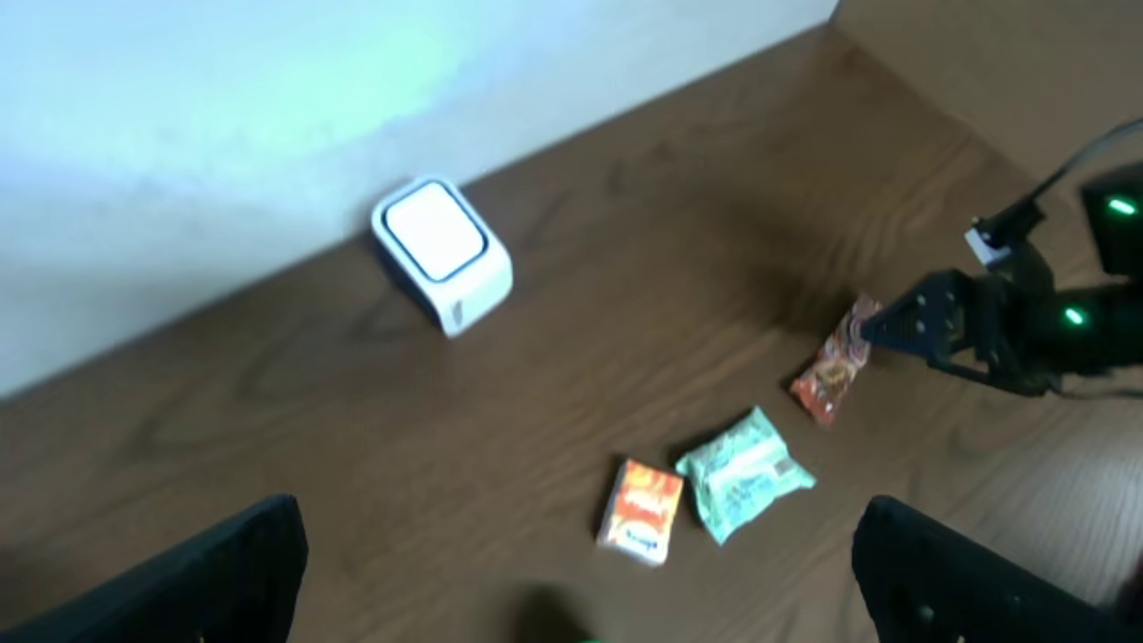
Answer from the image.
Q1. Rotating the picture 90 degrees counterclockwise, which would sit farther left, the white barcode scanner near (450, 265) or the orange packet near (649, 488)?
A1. The white barcode scanner

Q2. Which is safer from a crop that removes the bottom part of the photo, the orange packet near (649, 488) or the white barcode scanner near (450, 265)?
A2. The white barcode scanner

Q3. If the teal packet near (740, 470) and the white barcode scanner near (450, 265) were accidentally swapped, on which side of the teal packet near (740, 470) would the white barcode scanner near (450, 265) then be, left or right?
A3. Right

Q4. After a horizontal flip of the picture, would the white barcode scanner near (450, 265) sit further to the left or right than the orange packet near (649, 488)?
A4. Right

